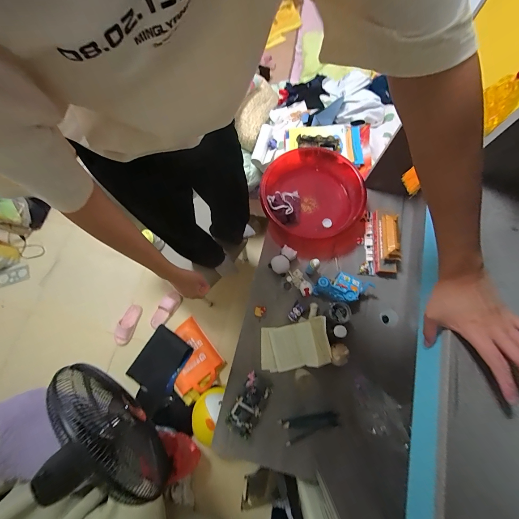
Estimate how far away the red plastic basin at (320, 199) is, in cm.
92.6
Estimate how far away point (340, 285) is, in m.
0.790
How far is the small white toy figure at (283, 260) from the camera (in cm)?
85.7
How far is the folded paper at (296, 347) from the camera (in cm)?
76.9
